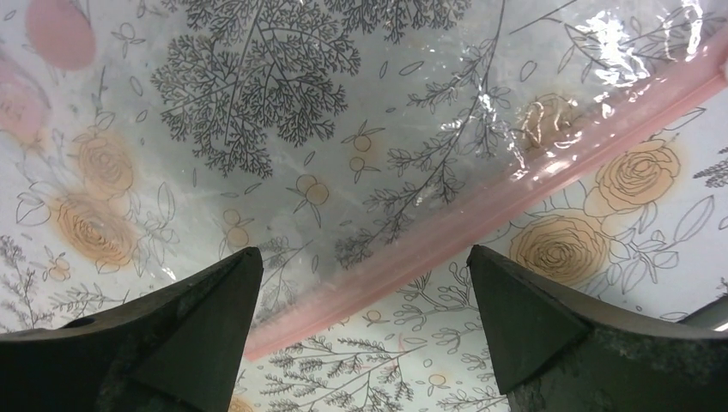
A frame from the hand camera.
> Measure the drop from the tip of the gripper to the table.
1.7 cm
